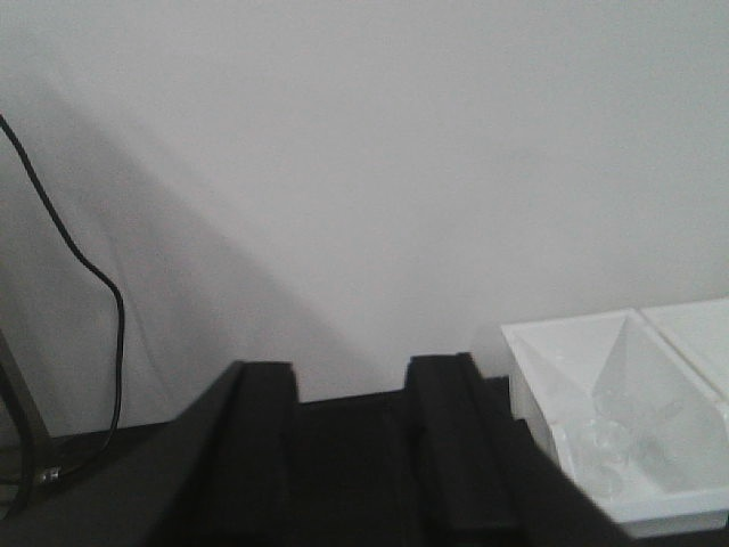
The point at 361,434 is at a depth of 700mm.
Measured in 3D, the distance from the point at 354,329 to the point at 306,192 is 197mm.
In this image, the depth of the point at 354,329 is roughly 745mm.
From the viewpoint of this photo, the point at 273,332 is 746mm away.
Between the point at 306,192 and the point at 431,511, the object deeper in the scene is the point at 306,192.
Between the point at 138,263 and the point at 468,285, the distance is 417mm.
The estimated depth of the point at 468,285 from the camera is 719mm.
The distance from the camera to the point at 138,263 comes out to 709mm.
